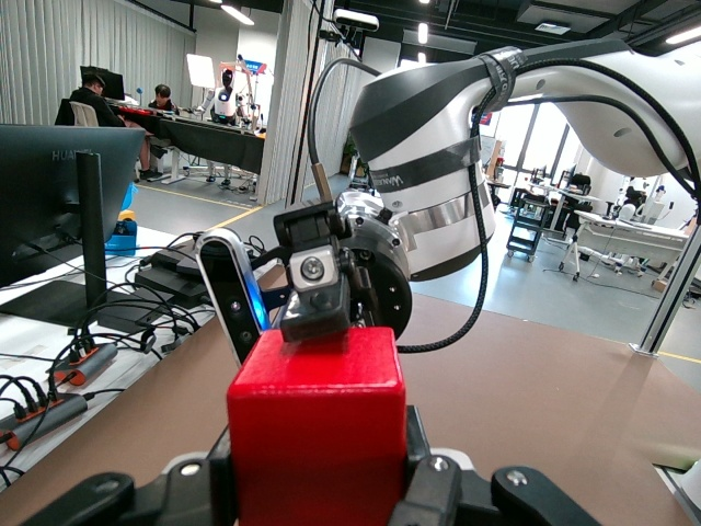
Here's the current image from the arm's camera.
- So how far away from us is the spot at pixel (31, 173) in this picture? Reply in plain English.
- 0.778 m, roughly.
- So how far away from us is the spot at pixel (641, 91) in this picture? Reply in plain English.
- 0.362 m, roughly.
- So how far away from us is the spot at pixel (108, 413) in this picture? Reply in plain English.
- 0.657 m, roughly.
- So how far away from us is the spot at pixel (364, 510) in this picture? Reply in plain English.
- 0.125 m, roughly.
- So how far away from us is the spot at pixel (495, 431) in this picture? Reply in plain English.
- 0.807 m, roughly.
